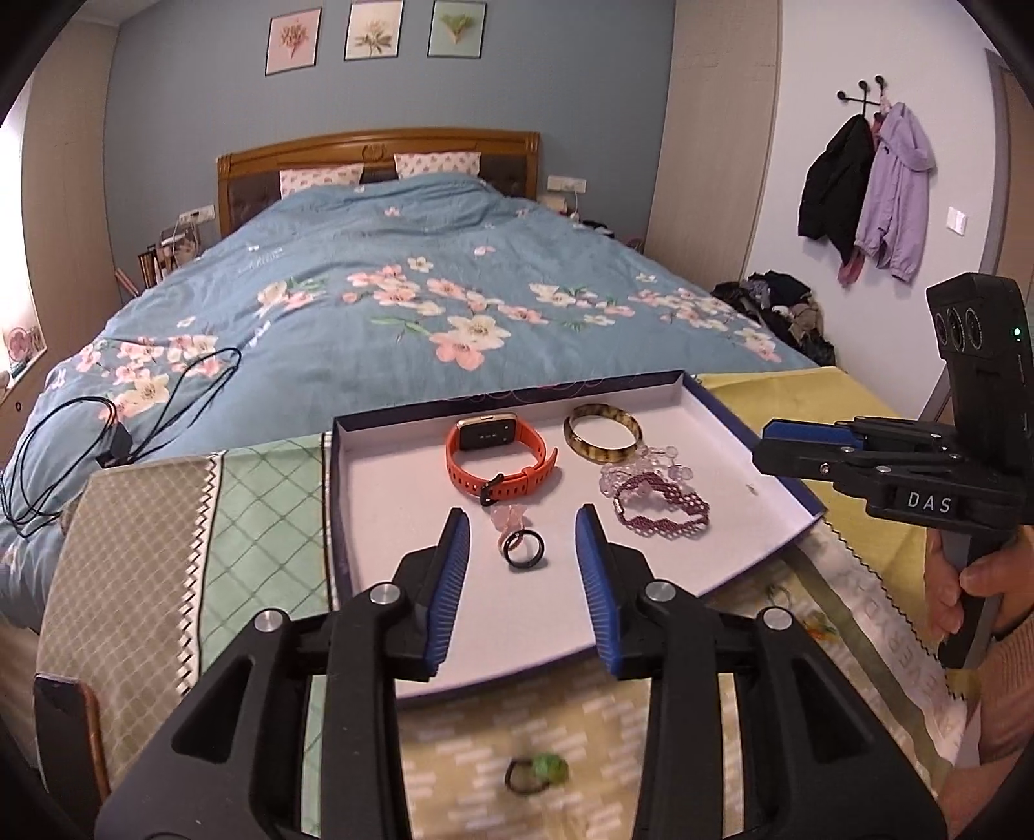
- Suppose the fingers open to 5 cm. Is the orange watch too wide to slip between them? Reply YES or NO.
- YES
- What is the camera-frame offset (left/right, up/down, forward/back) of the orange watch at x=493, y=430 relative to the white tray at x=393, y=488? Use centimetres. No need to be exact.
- right: 6 cm, up: 4 cm, forward: 3 cm
